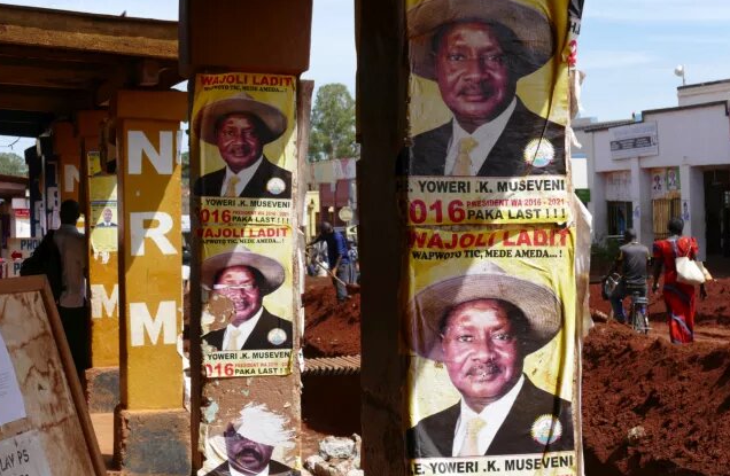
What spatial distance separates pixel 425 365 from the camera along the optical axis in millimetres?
3535

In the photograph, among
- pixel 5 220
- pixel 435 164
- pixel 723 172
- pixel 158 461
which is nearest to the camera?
pixel 435 164

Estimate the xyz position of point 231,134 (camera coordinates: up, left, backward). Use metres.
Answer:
(0.64, 0.83, -6.50)

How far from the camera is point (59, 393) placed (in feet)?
13.6

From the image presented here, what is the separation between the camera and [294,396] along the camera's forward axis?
6.58m

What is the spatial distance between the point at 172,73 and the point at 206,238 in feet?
8.37

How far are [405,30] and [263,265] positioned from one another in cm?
321

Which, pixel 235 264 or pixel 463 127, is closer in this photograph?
pixel 463 127

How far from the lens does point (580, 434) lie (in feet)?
12.3

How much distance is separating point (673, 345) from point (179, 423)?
473 cm

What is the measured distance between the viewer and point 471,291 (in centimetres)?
356

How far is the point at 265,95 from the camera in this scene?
646 centimetres

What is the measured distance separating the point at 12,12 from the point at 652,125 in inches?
1151

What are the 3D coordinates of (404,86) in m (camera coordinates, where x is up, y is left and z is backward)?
(0.51, -0.13, -3.54)

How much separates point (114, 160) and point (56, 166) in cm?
348

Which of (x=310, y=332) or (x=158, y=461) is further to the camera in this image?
(x=310, y=332)

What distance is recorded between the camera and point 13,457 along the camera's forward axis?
373 centimetres

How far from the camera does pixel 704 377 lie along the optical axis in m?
8.93

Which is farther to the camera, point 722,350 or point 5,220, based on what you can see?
point 5,220

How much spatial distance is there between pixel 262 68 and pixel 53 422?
2946mm

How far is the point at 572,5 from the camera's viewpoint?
3693 mm

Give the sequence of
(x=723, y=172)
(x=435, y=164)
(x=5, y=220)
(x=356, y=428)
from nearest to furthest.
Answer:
(x=435, y=164) < (x=356, y=428) < (x=5, y=220) < (x=723, y=172)

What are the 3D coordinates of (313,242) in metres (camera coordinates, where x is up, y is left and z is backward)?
(-0.12, 1.35, -27.65)
